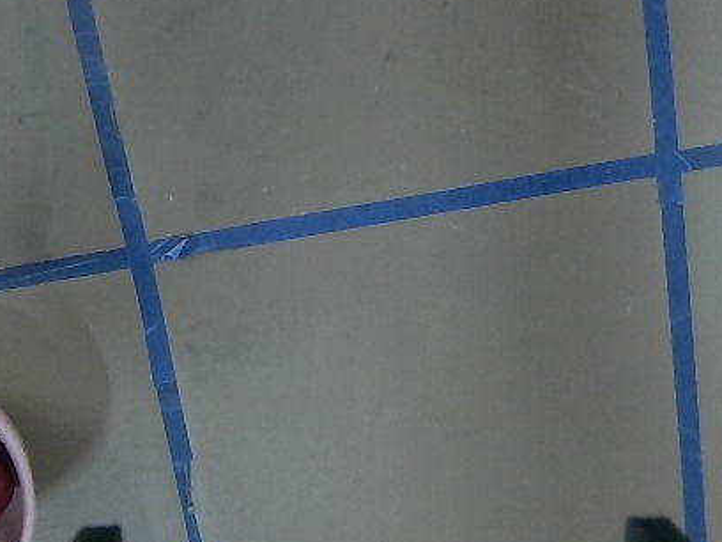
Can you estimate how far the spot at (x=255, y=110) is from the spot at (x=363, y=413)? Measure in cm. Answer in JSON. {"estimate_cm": 14.6}
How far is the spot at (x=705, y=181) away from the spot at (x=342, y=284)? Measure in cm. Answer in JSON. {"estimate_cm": 16.4}
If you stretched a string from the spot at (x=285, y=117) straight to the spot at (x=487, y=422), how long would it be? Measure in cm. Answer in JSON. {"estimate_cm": 16.7}
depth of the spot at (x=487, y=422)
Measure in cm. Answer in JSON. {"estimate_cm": 38.7}
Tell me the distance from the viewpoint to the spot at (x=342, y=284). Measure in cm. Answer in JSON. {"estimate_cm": 36.7}
